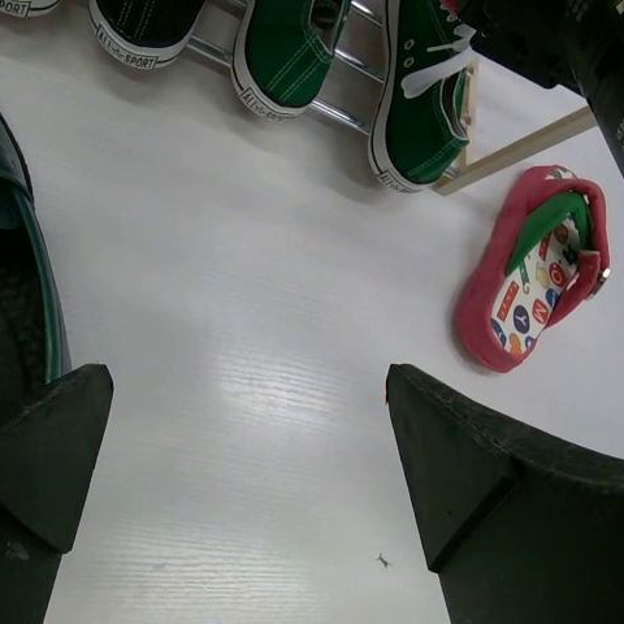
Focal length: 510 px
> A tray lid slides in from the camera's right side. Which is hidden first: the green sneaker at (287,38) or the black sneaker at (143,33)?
The green sneaker.
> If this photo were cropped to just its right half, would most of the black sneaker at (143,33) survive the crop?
No.
